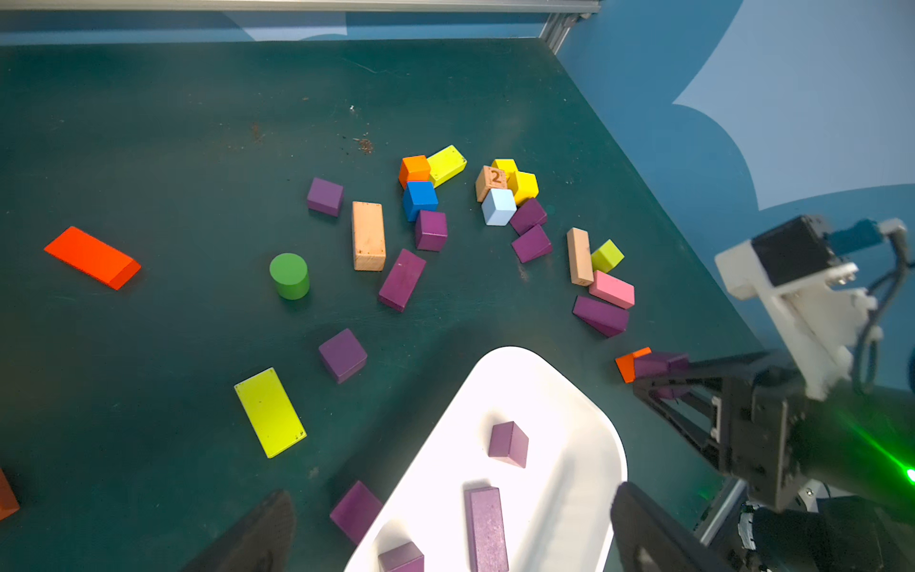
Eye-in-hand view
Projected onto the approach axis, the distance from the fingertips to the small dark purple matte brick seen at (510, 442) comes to 144 millimeters.
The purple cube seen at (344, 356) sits 192 millimeters from the gripper's fingertips.
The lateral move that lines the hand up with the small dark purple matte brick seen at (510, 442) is 53 millimeters right.
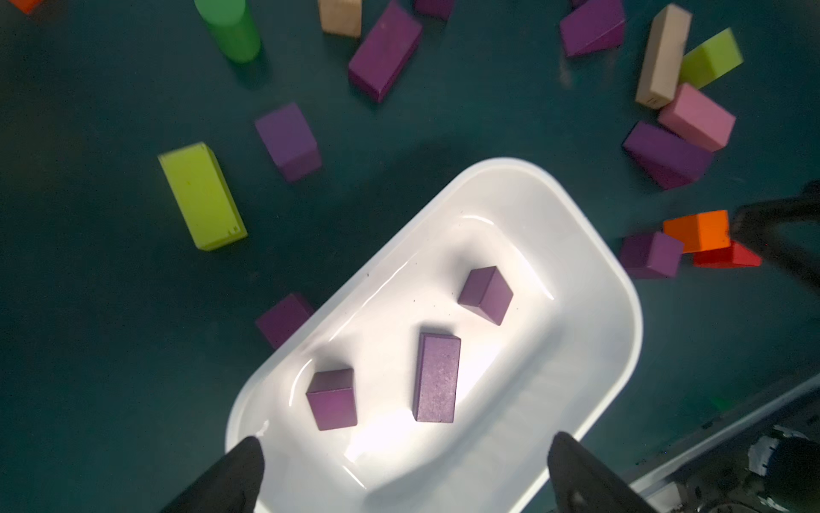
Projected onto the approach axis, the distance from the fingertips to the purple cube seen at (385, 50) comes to 196 millimeters.
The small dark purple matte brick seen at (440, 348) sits 122 millimeters from the gripper's fingertips.
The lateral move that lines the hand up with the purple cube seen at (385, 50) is 14 millimeters left.
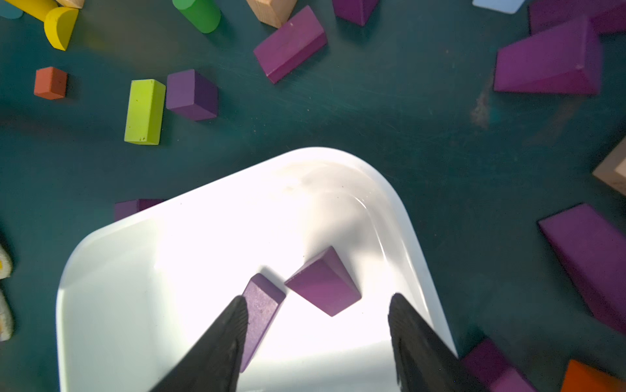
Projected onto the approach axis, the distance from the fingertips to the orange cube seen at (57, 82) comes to 226 millimeters.
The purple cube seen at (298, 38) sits 187 millimeters from the gripper's fingertips.
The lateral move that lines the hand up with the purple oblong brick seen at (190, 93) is 107 millimeters left.
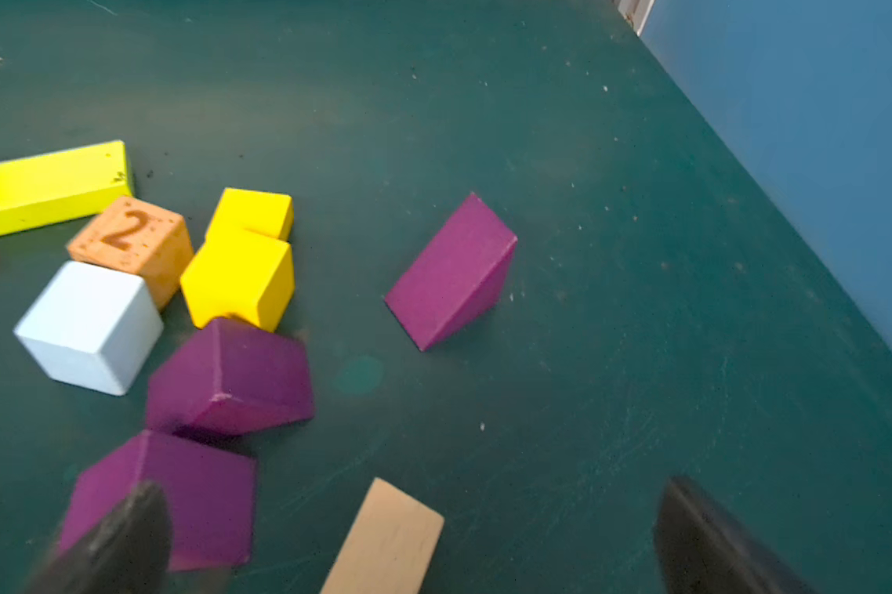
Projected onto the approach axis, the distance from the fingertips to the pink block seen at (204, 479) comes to 50 millimeters.
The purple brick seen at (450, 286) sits 126 millimeters from the gripper's fingertips.
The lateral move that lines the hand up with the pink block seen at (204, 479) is 62 millimeters left.
